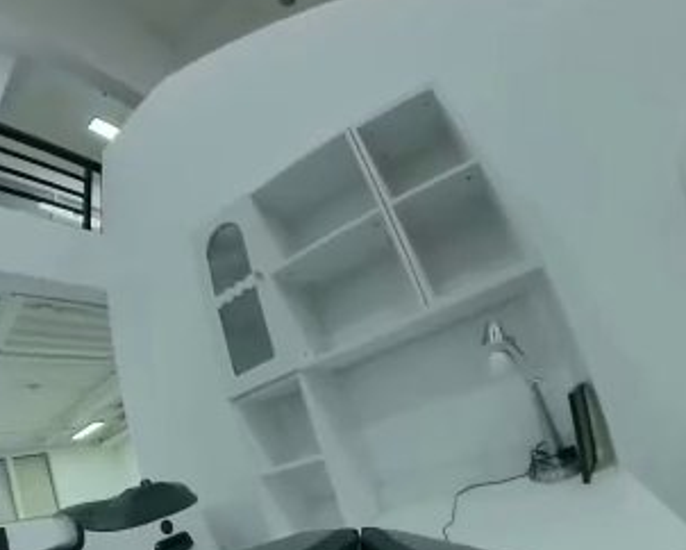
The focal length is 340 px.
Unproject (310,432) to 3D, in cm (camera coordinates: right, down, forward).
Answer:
(-12.3, 55.9, 113.3)

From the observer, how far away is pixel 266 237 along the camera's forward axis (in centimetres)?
118.6

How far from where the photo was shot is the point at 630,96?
93.7 cm

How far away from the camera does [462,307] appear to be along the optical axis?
0.879 meters

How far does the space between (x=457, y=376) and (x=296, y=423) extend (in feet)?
1.997

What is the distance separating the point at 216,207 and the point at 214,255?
0.501 m

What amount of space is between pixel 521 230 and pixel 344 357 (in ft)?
1.937

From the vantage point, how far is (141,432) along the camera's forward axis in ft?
5.294

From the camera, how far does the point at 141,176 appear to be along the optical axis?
2.113 m

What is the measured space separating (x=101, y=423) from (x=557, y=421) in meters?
6.394

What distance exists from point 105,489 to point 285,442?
20.826 feet

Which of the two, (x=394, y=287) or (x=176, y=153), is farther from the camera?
(x=176, y=153)

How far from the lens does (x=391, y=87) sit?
1.337m

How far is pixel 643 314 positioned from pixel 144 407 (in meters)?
2.209

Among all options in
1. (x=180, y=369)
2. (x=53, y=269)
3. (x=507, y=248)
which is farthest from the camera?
(x=53, y=269)

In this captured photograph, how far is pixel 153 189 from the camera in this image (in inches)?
78.00

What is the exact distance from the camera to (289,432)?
1.157 meters

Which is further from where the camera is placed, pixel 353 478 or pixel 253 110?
pixel 253 110

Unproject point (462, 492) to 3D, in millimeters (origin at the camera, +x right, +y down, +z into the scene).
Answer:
(351, 617, 826)

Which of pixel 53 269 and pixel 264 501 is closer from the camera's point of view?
pixel 264 501

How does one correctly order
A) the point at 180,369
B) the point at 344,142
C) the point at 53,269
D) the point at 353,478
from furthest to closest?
the point at 53,269 → the point at 180,369 → the point at 344,142 → the point at 353,478

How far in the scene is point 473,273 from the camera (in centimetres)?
102.8

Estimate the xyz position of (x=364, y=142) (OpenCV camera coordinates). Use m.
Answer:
(0.067, -0.434, 1.126)
